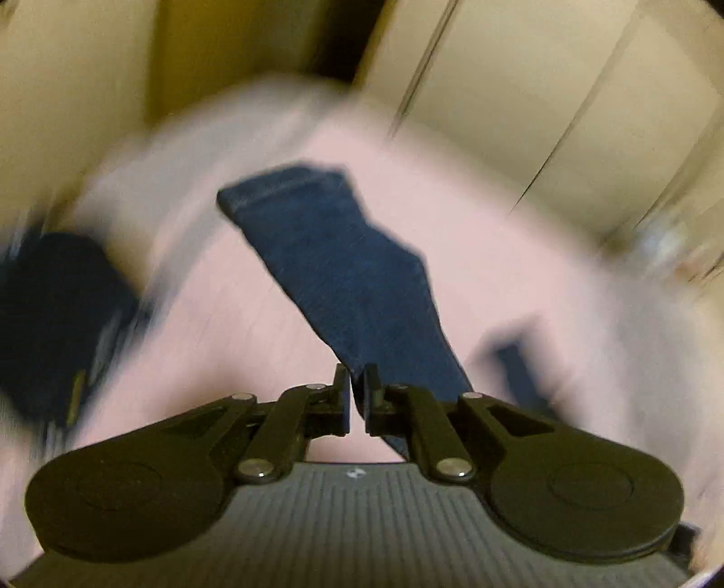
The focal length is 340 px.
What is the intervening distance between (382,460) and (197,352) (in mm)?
314

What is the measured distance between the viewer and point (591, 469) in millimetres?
53

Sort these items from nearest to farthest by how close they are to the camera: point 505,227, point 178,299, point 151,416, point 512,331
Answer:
point 151,416 → point 178,299 → point 512,331 → point 505,227

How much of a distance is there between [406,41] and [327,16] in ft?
2.193

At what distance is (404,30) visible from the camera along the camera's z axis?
1.147 metres

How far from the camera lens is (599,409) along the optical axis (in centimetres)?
68.7

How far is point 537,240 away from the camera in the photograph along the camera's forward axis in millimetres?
1021

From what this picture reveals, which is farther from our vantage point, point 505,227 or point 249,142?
point 505,227

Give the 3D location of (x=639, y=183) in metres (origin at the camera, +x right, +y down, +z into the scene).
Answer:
(1.540, -0.650, 1.329)

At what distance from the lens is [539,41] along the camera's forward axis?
1043 mm

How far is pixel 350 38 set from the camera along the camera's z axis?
1507 mm

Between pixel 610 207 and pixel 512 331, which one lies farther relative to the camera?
pixel 610 207

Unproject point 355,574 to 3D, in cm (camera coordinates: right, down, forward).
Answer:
(-0.1, 4.0, 3.7)

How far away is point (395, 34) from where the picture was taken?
1.170 m

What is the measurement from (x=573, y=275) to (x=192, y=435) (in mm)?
1209

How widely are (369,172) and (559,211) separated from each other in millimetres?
1342

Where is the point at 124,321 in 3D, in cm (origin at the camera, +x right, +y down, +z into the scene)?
(-33.2, 3.0, 38.7)

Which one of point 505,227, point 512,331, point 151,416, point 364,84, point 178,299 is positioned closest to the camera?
point 151,416

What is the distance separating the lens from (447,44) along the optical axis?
1.169 metres

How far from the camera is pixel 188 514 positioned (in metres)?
0.044

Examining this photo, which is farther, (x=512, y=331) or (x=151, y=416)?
(x=512, y=331)

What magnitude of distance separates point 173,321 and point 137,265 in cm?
12.5

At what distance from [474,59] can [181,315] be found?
1.558 metres
